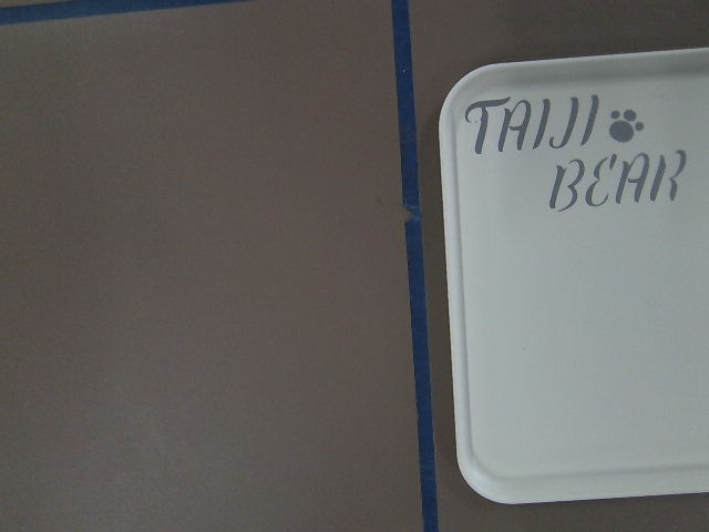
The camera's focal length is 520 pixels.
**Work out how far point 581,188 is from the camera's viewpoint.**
around 30.8 cm

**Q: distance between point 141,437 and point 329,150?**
around 22.3 cm

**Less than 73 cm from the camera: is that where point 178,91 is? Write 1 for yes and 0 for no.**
1

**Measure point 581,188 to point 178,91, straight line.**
around 24.8 cm

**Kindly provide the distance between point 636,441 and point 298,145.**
around 28.1 cm

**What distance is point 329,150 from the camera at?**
around 31.2 cm

